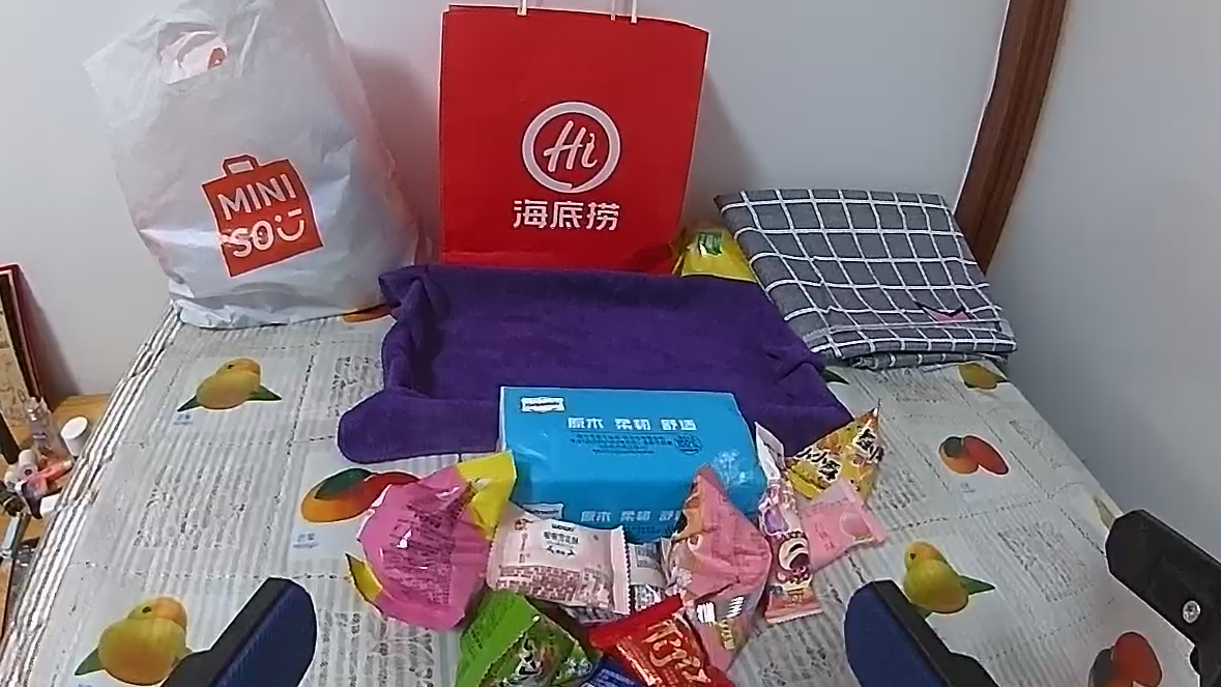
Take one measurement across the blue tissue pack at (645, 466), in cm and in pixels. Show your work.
Actual size ≈ 14.4 cm
Edges: (513, 463), (761, 469)
Size in the image = √((761 - 513)² + (469 - 463)²) = 248 px
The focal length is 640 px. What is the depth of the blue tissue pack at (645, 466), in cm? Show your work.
Distance = focal length × actual size / size in the image = 640 × 14.4 / 248 = 37.2 cm
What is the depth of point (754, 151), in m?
0.66
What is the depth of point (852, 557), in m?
0.39
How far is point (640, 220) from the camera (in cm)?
57.5
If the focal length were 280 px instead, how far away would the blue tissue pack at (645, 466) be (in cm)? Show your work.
Distance = focal length × actual size / size in the image = 280 × 14.4 / 248 = 16.3 cm
